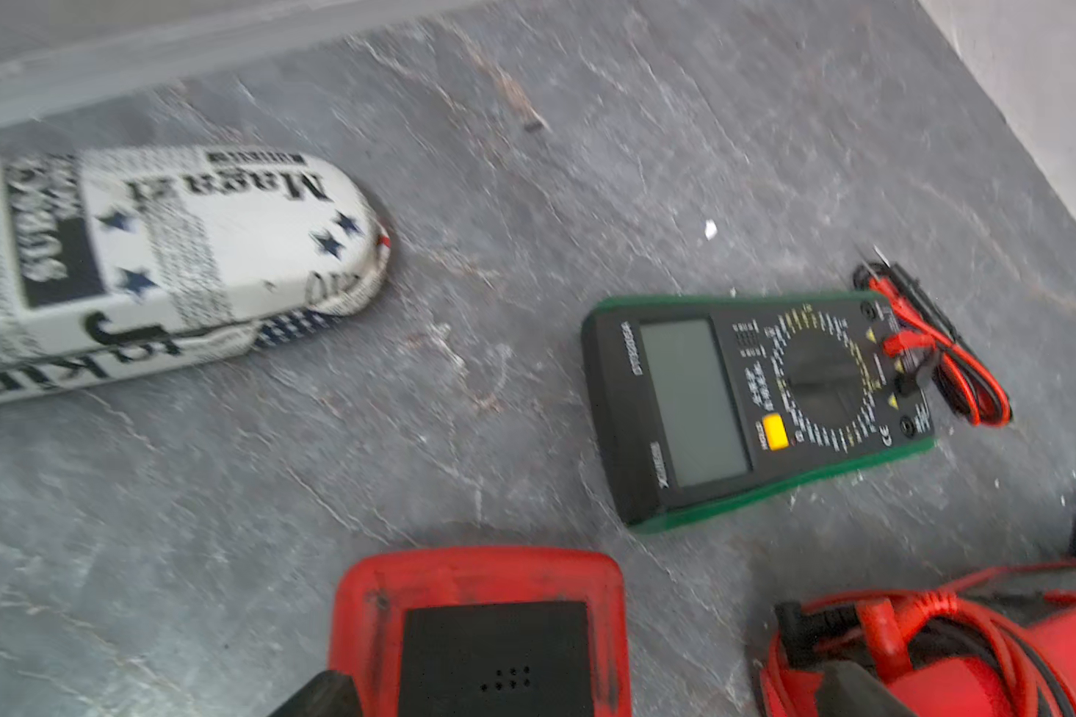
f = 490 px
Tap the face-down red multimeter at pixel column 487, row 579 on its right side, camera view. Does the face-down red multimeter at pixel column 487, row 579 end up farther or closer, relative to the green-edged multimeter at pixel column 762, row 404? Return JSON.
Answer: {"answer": "farther"}
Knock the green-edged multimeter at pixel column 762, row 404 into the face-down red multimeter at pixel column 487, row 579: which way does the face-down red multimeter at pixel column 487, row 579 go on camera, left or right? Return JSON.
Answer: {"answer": "left"}
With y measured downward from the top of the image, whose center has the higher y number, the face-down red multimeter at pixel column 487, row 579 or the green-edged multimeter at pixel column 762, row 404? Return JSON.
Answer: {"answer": "the face-down red multimeter"}
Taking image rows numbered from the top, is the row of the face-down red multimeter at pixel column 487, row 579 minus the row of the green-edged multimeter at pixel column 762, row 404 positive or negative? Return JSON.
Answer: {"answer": "positive"}
